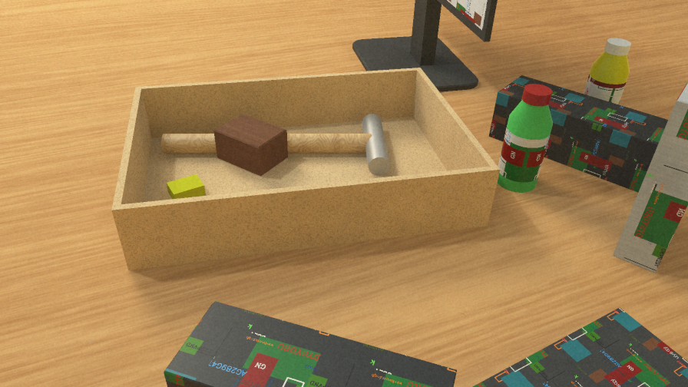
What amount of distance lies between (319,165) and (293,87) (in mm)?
121

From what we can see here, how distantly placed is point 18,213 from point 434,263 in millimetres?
458

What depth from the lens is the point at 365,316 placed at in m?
0.51

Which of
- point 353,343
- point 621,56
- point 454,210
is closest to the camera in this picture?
point 353,343

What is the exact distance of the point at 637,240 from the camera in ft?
1.84

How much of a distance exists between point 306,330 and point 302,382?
0.04 meters

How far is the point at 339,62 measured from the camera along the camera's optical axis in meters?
0.98

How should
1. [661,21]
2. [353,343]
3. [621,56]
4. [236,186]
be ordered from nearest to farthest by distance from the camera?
[353,343], [236,186], [621,56], [661,21]

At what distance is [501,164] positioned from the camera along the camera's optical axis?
673mm

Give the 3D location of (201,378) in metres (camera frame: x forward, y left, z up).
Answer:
(0.345, 0.088, -0.114)

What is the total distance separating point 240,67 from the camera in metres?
0.95

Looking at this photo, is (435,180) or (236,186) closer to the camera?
(435,180)

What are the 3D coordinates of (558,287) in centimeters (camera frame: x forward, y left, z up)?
(54.7, -20.9, -9.2)

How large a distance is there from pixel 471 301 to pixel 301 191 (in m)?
0.19

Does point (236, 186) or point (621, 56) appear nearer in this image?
point (236, 186)

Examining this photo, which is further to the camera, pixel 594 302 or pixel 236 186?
pixel 236 186

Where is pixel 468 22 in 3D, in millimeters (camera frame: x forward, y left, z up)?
(726, -162, 221)

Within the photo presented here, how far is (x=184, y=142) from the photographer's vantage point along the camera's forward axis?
0.70 meters

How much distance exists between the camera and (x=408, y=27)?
1.13 m

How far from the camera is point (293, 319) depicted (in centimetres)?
50.7

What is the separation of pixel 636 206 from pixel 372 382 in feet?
1.15

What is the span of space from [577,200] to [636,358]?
9.72 inches

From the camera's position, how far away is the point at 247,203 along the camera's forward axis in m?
0.54
